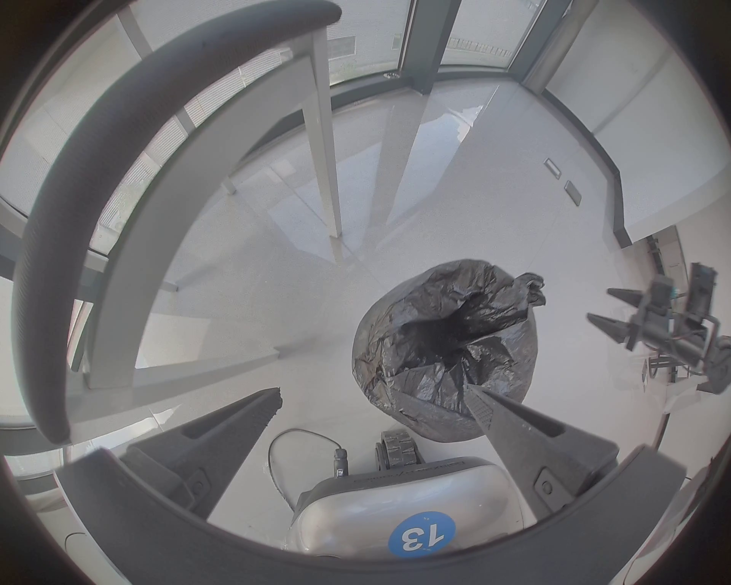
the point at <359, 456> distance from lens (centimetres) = 39
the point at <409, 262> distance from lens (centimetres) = 49
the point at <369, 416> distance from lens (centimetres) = 41
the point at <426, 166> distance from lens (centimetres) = 55
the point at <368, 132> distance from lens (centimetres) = 56
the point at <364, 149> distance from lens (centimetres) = 54
